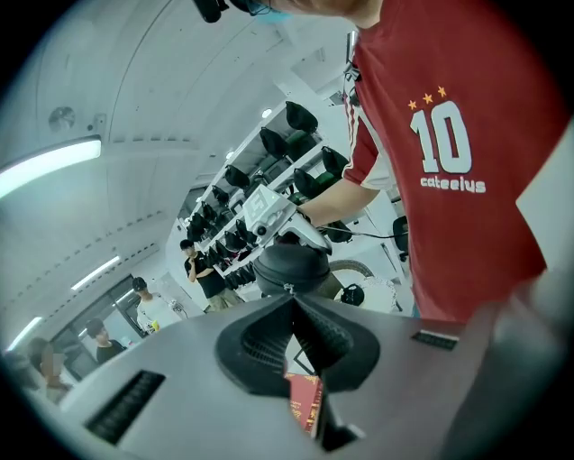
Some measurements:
What depth would a depth sensor at the camera report for the surface at x=321, y=133? [feet]

Maybe 2.6 feet.

What distance is the surface at x=168, y=278 from the camera at? [feet]

Its depth is about 10.3 feet.

Is the surface at x=172, y=146 at less than 2.4 feet from the camera?

No

Give me the depth of the surface at x=253, y=146. [feet]

Close to 3.6 feet.

Depth to the surface at x=171, y=208, please. [feet]

It's 8.3 feet away.

Would you say the surface at x=187, y=163 is behind the surface at x=223, y=247, depth-wise, from the camera's view?

Yes

What's the length of the vector from the surface at x=172, y=146 to the surface at x=253, y=146? [feet]

That's roughly 4.1 feet.

